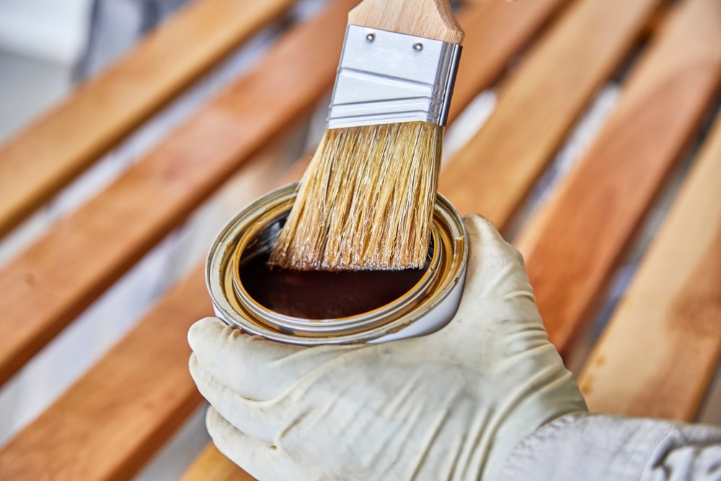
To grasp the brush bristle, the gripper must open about 0.062 metres.
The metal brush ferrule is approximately 0.047 metres in width.
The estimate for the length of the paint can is 0.099 metres.
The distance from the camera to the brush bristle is 0.399 metres.
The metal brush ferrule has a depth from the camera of 0.381 metres.
